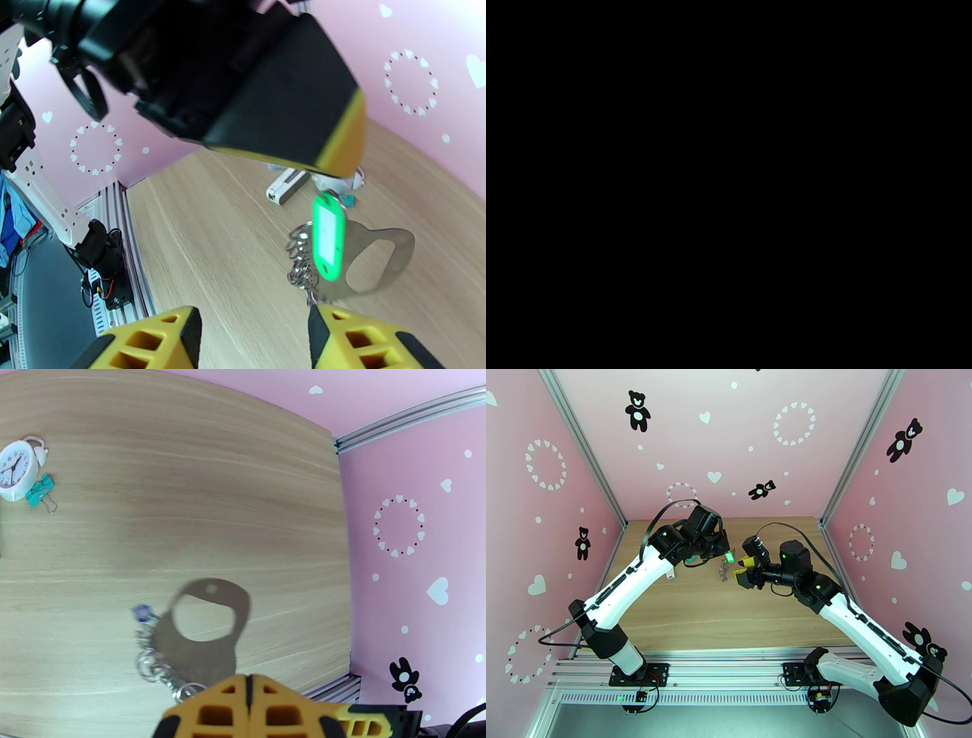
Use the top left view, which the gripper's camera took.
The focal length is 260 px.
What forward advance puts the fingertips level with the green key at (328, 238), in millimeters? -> About 37 millimeters
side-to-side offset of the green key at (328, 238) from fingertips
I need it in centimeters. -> Right: 3.5 centimeters
